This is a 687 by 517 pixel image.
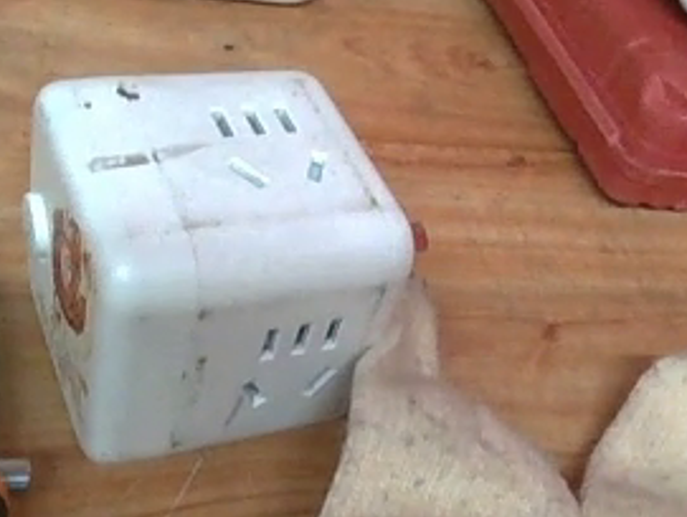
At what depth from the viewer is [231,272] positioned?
0.162 metres

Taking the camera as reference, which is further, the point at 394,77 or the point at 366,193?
the point at 394,77

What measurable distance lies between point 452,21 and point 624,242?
0.371 feet

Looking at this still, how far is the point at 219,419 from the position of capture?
18.8 cm

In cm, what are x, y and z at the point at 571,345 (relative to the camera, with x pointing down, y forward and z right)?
(2.2, 25.1, 5.8)

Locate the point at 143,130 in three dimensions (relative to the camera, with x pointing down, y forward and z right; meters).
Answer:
(-0.023, 0.177, -0.035)

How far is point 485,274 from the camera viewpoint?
26.2 centimetres

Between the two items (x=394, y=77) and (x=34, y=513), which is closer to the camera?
(x=34, y=513)

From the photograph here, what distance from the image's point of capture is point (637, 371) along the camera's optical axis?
0.823ft

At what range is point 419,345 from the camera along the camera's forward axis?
20.4 centimetres

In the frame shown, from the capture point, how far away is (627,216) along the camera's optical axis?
0.979 feet

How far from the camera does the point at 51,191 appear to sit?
0.584 ft

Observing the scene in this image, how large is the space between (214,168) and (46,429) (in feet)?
0.212

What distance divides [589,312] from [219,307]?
0.130 m

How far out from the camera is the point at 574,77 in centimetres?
30.4

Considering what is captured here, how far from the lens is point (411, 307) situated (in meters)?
0.201

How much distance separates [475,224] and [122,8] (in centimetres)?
12.8

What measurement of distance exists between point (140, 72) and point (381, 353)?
5.50 inches

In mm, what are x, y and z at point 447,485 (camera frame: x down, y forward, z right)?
(40, 173, 19)

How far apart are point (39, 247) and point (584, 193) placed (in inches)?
6.85
